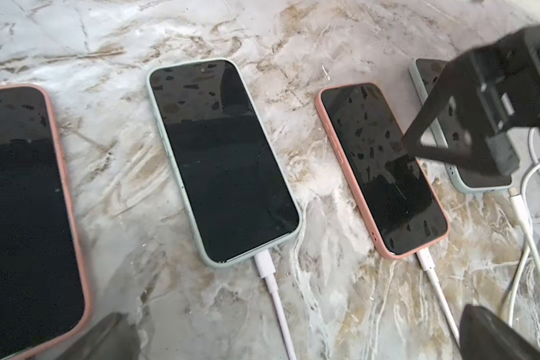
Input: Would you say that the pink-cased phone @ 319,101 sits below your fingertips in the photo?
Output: No.
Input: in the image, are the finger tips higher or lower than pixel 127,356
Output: Higher.
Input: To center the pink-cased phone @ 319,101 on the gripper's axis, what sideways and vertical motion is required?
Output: Right by 1.9 cm / down by 2.2 cm.
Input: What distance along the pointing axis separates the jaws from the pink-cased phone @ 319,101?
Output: ~21.6 cm.
